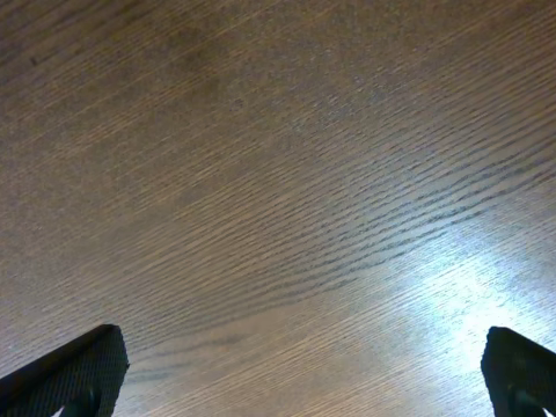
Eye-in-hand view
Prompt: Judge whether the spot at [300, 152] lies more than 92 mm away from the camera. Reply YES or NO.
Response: YES.

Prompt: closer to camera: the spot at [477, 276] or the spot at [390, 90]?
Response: The spot at [390, 90].

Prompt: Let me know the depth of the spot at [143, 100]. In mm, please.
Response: 185 mm.

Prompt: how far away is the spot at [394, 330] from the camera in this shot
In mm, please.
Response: 227 mm.

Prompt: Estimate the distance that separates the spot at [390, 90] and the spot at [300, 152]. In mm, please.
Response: 55 mm.

